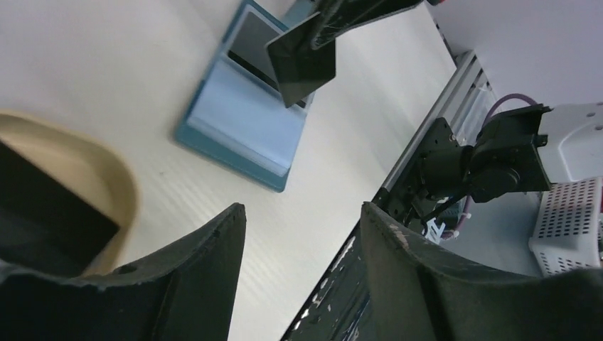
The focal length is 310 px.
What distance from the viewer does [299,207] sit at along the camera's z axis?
0.977 feet

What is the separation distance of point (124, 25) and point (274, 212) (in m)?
0.188

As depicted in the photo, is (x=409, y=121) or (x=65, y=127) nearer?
(x=65, y=127)

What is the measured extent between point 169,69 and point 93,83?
53mm

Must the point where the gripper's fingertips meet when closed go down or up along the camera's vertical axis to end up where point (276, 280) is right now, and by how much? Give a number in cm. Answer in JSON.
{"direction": "down", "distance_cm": 7.9}

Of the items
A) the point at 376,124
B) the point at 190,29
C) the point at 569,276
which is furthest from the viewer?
the point at 376,124

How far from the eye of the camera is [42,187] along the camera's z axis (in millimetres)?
179

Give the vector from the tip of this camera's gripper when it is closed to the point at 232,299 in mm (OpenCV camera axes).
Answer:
(-27, 31, -30)

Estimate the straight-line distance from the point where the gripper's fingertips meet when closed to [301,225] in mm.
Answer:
151

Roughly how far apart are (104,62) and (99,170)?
77 mm

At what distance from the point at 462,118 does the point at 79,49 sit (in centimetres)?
51.1

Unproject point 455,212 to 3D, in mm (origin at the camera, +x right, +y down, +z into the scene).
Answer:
(220, 60, 453)

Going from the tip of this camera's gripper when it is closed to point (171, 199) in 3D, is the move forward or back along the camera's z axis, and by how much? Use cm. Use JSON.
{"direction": "forward", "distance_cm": 8.0}

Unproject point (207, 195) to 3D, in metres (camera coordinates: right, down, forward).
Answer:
(-0.079, 0.019, 0.247)

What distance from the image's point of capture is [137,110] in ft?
0.732

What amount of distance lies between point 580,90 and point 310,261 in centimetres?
56.0

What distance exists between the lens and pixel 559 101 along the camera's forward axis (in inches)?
21.55

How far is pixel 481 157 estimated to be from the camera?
1.055ft

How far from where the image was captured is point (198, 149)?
24.0 cm

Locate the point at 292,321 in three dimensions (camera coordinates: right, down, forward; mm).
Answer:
(-13, 137, 279)

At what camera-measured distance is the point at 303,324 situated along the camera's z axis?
28.4 cm

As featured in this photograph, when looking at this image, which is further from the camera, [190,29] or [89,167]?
[190,29]

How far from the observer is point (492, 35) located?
53.8cm

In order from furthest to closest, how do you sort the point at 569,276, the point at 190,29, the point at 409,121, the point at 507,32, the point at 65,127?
the point at 507,32
the point at 409,121
the point at 190,29
the point at 65,127
the point at 569,276

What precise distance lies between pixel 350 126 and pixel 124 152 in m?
0.228

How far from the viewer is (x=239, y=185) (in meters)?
0.264
